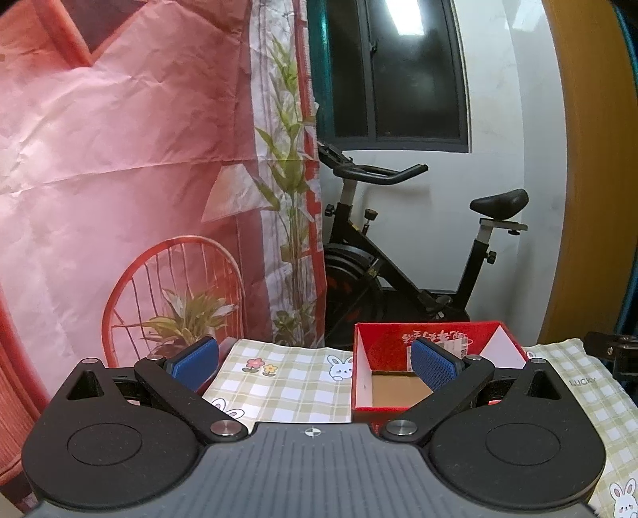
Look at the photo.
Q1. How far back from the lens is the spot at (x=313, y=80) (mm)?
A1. 1514

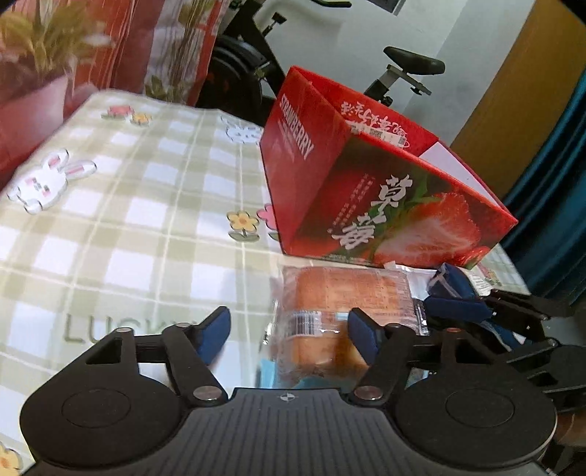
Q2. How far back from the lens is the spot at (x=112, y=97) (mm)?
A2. 336

